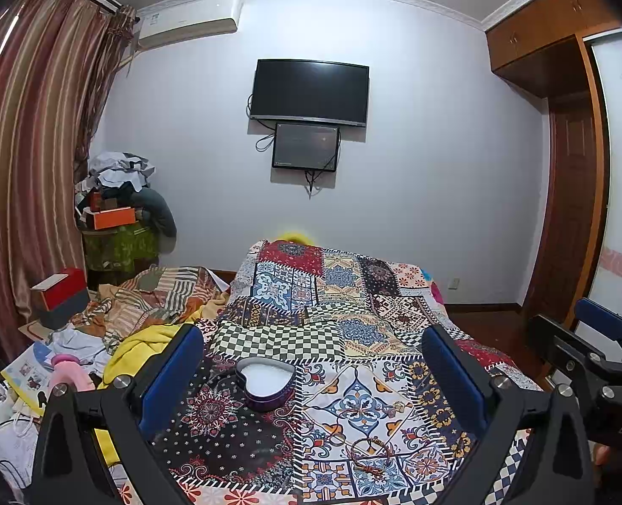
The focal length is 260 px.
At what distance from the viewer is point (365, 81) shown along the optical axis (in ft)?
4.519

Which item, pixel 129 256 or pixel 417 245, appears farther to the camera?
pixel 417 245

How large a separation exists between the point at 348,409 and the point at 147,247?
5.534ft

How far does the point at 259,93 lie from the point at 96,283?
169.1 cm

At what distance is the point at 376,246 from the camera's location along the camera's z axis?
174.7 centimetres

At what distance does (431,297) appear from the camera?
88.9 centimetres

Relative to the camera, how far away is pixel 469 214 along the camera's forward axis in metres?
1.667

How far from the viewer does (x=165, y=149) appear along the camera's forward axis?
1.544 m

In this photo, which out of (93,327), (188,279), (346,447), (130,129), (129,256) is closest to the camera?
(346,447)

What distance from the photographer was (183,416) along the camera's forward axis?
31.6 centimetres

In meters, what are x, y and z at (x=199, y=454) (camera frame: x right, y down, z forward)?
(-0.151, 0.272, 0.248)

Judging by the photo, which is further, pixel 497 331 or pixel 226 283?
pixel 497 331

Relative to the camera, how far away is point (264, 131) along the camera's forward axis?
1.538 m

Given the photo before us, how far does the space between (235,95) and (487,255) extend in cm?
222.0

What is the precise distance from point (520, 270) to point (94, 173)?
3437mm

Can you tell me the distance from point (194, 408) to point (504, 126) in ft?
7.899

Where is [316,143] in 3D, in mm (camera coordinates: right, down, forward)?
(32, -662, 1491)

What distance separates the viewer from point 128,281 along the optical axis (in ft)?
3.394

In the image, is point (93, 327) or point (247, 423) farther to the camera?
point (93, 327)

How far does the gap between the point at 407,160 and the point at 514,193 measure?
1.023 meters

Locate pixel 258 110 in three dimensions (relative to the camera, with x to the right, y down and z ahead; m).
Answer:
(-0.332, -0.887, 1.441)

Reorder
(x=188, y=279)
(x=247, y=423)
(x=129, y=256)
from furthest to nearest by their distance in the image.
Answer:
(x=129, y=256)
(x=188, y=279)
(x=247, y=423)

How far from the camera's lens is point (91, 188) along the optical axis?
1257 millimetres
